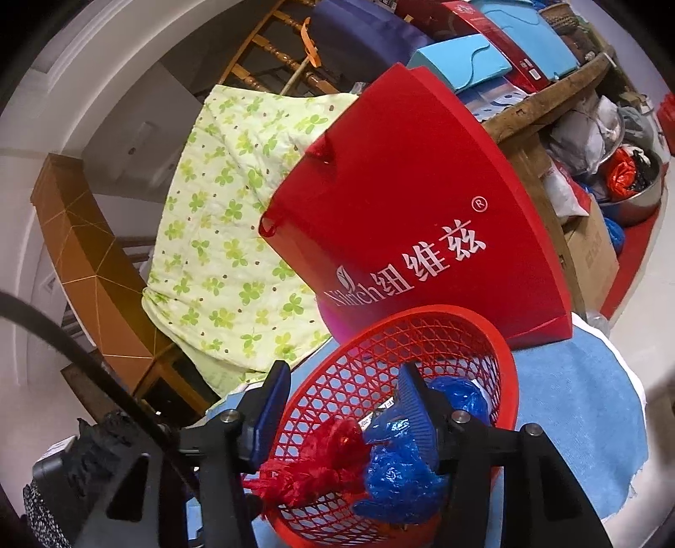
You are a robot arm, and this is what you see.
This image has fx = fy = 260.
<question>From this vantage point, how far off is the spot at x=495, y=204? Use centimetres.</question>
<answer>18.0 centimetres</answer>
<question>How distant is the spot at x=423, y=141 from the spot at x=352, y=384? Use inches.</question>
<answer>10.9 inches</answer>
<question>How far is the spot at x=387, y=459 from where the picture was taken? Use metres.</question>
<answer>0.129 metres</answer>
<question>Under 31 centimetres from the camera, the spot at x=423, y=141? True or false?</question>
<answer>true</answer>
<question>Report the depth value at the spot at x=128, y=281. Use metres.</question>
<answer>1.163 metres</answer>
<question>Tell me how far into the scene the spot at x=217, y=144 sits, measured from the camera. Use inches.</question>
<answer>41.8 inches</answer>
